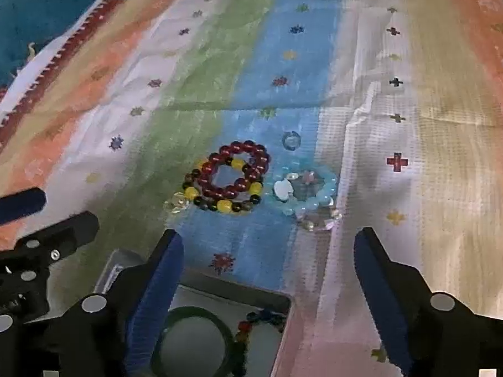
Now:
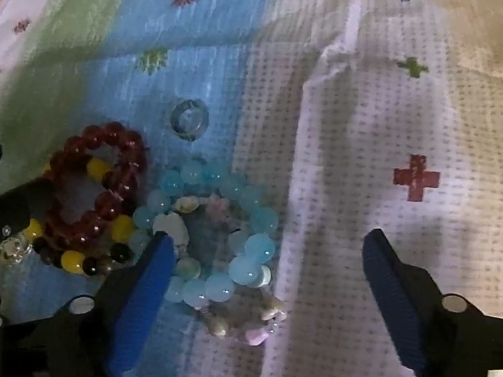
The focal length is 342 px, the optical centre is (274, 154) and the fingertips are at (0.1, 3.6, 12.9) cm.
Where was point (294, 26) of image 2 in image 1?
[341, 100]
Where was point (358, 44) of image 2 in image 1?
[371, 108]
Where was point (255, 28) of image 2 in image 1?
[322, 100]
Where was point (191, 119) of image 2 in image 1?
[292, 141]
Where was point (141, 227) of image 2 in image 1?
[267, 187]
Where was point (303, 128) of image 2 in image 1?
[346, 144]
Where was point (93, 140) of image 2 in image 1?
[236, 148]
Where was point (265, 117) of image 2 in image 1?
[329, 140]
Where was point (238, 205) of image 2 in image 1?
[318, 174]
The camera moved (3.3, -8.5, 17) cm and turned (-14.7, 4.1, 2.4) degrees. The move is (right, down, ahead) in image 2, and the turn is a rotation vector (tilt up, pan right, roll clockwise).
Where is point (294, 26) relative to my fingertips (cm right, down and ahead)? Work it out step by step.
In image 1: (341, 100)
Lens distortion: too large to triangulate
Depth ≈ 17.7 cm
Right of the camera ≈ 1.1 cm
Down from the camera ≈ -7.0 cm
From the fingertips = (right, down, depth) − fingertips = (1.1, -7.0, 17.7) − (0.1, 3.6, 12.9) = (1.0, -10.6, 4.8) cm
Between the fingers? no
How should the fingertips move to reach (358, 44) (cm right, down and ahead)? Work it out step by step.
In image 1: (371, 108)
Lens distortion: too large to triangulate
Depth ≈ 16.5 cm
Right of the camera ≈ 4.3 cm
Down from the camera ≈ -5.7 cm
From the fingertips = (right, down, depth) − fingertips = (4.3, -5.7, 16.5) − (0.1, 3.6, 12.9) = (4.2, -9.3, 3.6) cm
Between the fingers? no
